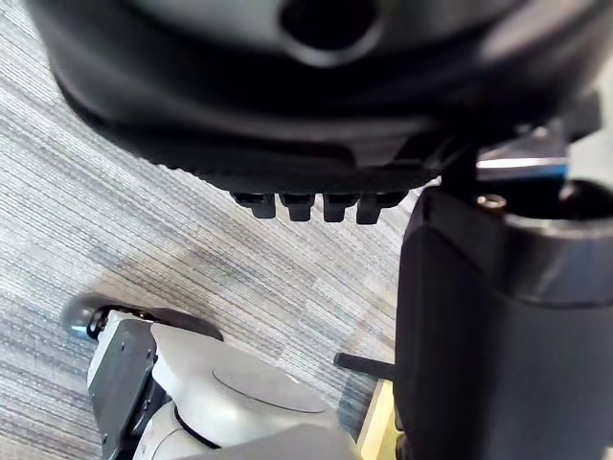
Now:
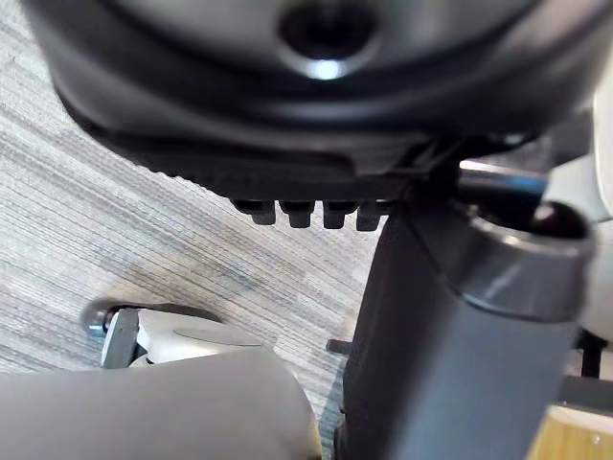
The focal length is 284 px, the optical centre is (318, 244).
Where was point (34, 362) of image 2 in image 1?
[2, 366]
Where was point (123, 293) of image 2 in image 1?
[113, 290]
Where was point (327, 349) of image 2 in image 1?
[334, 363]
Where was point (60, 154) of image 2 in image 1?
[51, 125]
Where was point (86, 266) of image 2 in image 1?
[72, 256]
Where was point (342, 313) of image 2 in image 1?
[352, 324]
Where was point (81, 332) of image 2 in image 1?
[61, 332]
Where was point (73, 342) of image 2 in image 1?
[50, 344]
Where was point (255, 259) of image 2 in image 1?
[264, 259]
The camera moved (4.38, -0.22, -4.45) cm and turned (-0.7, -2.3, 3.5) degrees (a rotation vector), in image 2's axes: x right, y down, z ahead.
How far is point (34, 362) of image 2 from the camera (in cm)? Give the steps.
In image 1: (2, 366)
Lens distortion: too large to triangulate
Estimated depth ~ 37.7 cm
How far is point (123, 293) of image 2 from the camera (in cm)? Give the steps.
In image 1: (113, 290)
Lens distortion: small
Without the rotation = (113, 290) rotated by (0.7, 2.3, -3.5) degrees = (133, 297)
Shift in x = 133 - 123 = 10 px
Pixels from centre = 133 - 318 = -185 px
Depth = (focal length * move right - pixels from centre * move ahead) / shift = (284 * 4.38 - (-185) * (-4.45)) / 10 = (1243.92 - 823.25) / 10 = 420.67 / 10 = 42.1 cm
